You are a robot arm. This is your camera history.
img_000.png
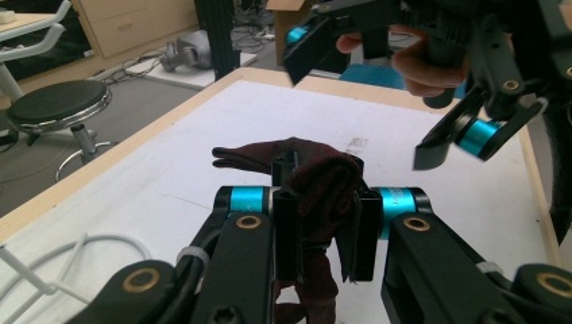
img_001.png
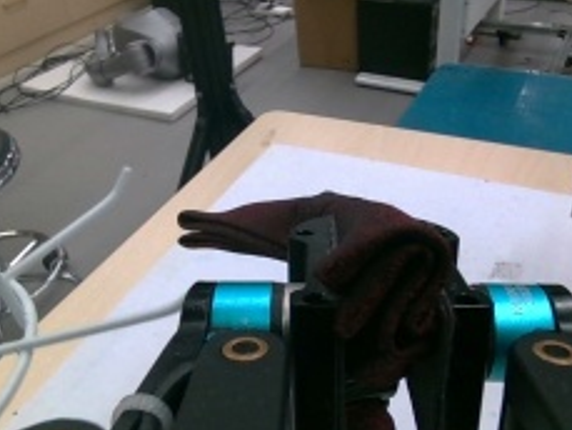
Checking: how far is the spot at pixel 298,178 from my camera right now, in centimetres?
59.4

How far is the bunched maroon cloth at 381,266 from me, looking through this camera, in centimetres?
8.8

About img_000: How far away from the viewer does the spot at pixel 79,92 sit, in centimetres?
104.4

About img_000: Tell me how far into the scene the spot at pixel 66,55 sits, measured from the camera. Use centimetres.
219.2

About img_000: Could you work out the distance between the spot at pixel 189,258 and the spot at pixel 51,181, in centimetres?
169.6

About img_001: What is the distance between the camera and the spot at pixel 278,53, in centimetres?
264.2

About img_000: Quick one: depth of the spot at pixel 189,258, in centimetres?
6.5

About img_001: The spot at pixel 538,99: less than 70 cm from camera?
No.

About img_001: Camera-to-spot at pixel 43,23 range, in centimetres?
279.2

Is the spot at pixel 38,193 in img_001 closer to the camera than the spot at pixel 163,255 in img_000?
No.

